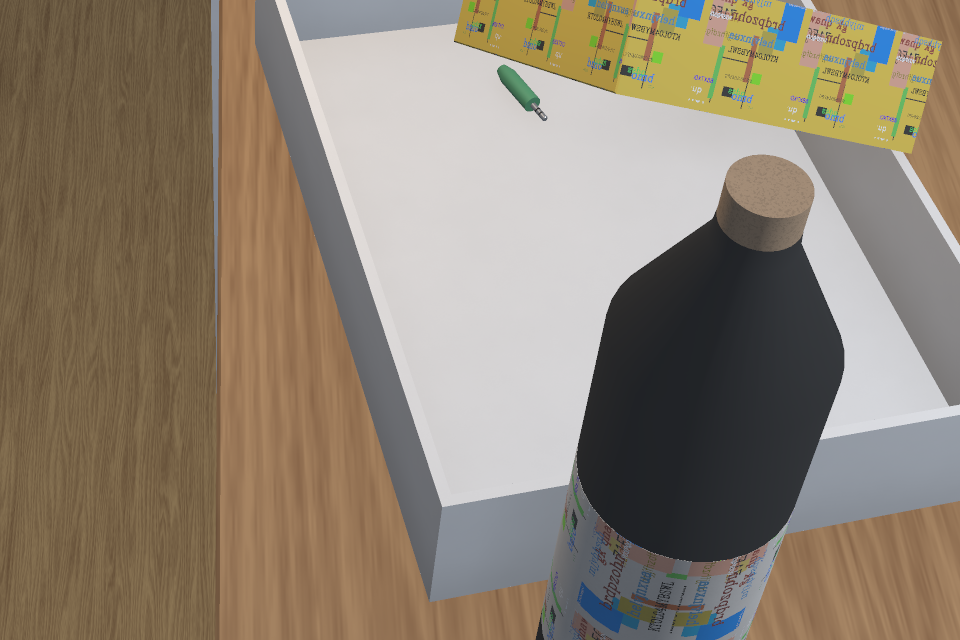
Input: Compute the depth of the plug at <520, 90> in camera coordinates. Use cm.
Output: ~109.8 centimetres.
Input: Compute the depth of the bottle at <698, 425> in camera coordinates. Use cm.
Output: ~65.7 centimetres.
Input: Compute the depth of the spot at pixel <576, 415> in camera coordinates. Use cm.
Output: ~95.3 centimetres.
